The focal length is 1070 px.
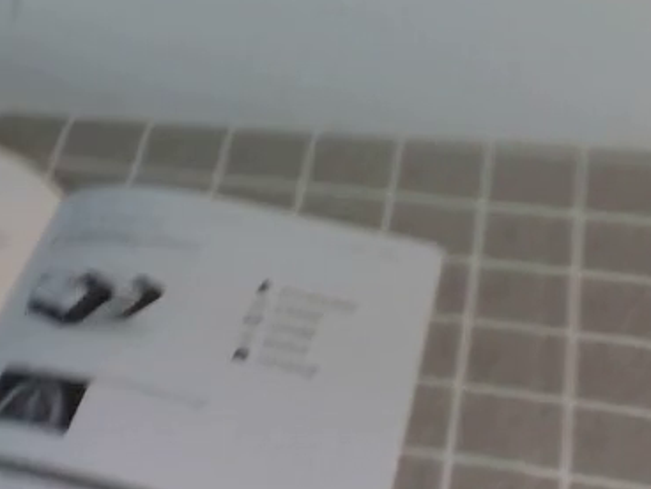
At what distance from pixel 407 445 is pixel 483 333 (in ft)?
0.240

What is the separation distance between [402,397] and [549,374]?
69 mm

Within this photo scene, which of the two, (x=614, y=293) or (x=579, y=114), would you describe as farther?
(x=579, y=114)

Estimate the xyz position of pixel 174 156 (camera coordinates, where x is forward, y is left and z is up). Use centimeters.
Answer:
(61.4, 8.7, 5.0)

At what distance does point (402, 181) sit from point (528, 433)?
170 millimetres

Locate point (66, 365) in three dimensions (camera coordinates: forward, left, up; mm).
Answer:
(504, 123, -58)

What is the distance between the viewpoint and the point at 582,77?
0.560 meters

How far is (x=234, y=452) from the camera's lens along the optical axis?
471mm

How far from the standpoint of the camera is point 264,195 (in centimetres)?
58.7

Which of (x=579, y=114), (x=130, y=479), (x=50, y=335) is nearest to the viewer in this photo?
(x=130, y=479)

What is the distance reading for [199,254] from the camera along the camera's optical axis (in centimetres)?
55.2

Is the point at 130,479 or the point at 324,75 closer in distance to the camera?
the point at 130,479

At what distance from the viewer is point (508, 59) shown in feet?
1.830

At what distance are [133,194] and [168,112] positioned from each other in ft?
0.213

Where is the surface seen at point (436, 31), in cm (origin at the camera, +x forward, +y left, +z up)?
(55.1, -5.6, 10.8)

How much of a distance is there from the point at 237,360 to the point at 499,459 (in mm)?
129

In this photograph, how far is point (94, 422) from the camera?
482mm

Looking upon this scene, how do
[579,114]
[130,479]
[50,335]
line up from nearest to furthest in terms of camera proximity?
[130,479] → [50,335] → [579,114]

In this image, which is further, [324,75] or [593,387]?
[324,75]

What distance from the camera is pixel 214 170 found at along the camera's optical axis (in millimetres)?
604

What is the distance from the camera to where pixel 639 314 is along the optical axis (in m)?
0.519

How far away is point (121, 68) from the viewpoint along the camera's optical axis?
23.94 inches
